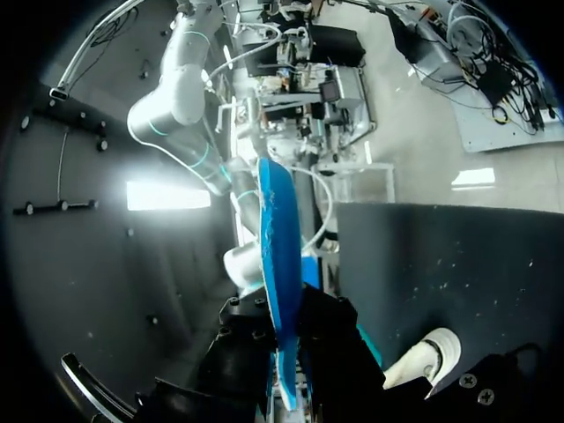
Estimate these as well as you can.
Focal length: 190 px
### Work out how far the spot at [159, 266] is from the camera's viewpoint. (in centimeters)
273.6 centimeters.

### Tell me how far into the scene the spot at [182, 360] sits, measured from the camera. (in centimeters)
235.1 centimeters.

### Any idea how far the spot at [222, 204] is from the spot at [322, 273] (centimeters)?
457.3 centimeters.

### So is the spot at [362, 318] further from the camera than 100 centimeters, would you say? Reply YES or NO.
NO.

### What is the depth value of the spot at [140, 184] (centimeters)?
149.5 centimeters.

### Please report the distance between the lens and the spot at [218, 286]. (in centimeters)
500.6 centimeters.

